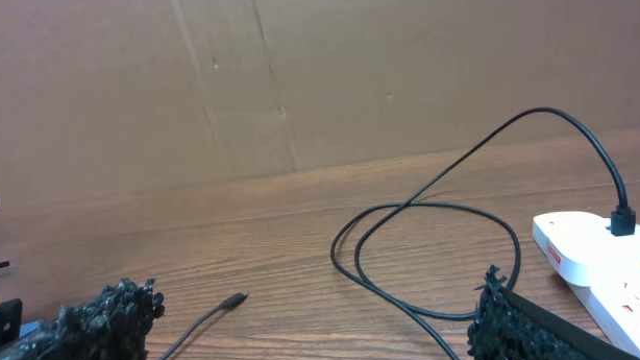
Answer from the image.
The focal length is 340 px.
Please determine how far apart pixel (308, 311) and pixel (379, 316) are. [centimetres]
Looks like 7.2cm.
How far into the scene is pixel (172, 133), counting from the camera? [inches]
26.4in, roughly.
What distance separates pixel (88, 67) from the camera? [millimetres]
It's roughly 635mm from the lens.
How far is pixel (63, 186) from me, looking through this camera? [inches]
I'd estimate 30.3in.
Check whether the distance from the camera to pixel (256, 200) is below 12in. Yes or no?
No
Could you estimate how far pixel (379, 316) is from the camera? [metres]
It's about 0.315m away.
